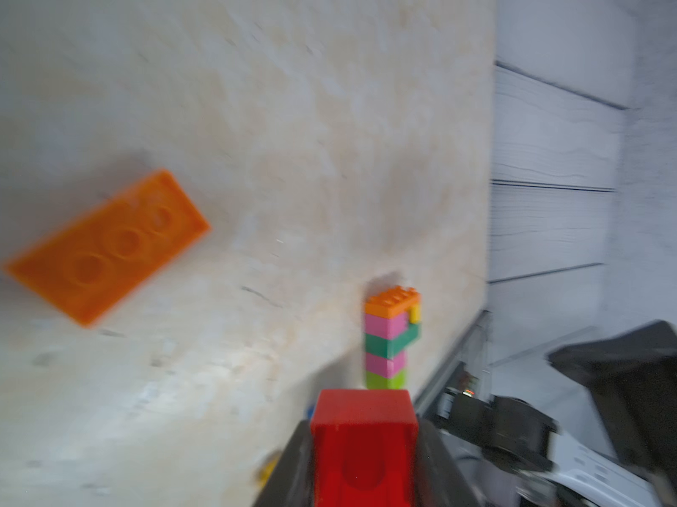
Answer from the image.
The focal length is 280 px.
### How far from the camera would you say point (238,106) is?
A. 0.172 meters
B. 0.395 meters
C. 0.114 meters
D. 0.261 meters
A

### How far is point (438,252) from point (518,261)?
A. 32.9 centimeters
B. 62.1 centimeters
A

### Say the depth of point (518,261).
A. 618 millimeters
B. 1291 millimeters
A

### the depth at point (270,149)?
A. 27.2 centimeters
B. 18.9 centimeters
B

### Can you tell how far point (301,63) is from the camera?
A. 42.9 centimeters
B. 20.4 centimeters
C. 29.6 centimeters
B

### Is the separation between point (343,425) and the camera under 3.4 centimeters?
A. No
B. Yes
A

